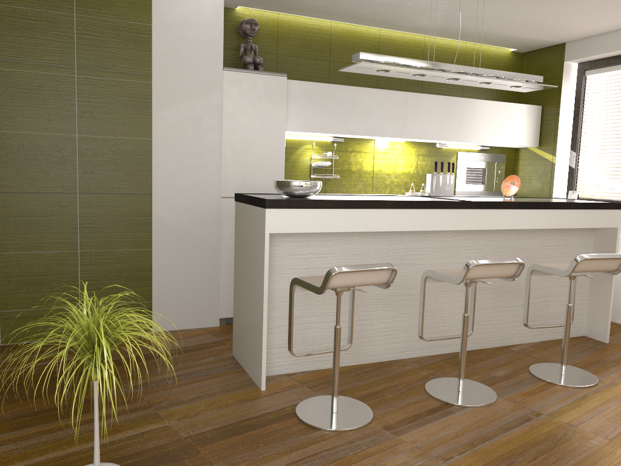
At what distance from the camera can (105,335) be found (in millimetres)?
1738

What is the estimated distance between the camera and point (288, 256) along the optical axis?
3373 mm

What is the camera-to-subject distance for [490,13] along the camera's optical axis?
4.52 metres

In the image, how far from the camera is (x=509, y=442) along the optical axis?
266 cm

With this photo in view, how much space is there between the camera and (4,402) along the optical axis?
2916mm

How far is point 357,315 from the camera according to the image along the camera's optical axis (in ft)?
11.9

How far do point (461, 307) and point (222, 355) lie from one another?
69.4 inches

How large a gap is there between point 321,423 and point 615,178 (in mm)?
4031

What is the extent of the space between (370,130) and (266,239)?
224 centimetres

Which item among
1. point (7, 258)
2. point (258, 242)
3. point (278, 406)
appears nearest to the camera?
point (278, 406)

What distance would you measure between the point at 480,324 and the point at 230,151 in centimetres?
235

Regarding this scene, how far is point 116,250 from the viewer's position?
4.05 metres

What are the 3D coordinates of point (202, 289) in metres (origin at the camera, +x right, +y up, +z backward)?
(-0.87, -0.45, -4.35)

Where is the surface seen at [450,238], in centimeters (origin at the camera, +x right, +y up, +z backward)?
(101, -4, -385)

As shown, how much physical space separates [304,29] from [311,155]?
1.14m

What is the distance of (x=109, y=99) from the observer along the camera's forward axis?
3.90 meters

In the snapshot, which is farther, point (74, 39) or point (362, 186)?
point (362, 186)

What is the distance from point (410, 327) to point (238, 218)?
1432 millimetres

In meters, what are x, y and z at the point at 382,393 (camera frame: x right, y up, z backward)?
(0.43, -0.96, -3.20)

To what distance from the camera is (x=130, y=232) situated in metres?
4.07

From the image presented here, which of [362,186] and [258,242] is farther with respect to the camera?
[362,186]

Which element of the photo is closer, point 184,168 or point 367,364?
point 367,364

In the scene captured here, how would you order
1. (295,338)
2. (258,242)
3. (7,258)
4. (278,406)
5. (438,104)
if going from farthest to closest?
(438,104)
(7,258)
(295,338)
(258,242)
(278,406)
